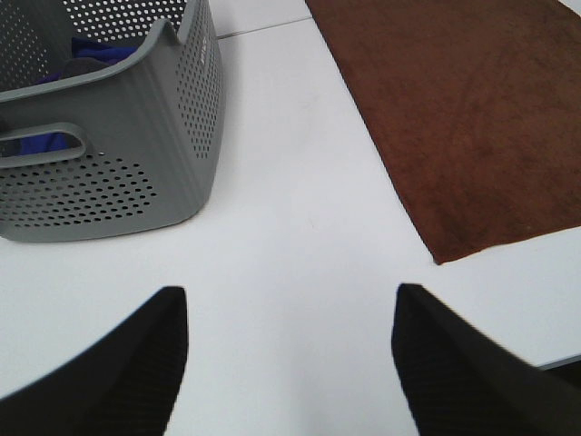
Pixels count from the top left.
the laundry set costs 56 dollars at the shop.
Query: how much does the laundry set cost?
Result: 56 dollars
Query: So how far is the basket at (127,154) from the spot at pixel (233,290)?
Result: 152 millimetres
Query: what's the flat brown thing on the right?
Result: it looks like a brown cloth or towel.
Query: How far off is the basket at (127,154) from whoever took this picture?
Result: 381 millimetres
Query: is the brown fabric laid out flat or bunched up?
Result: laid out flat
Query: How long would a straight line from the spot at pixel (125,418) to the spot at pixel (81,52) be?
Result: 681 millimetres
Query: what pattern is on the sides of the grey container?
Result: rows of small holes
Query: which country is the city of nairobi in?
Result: nairobi is in kenya.
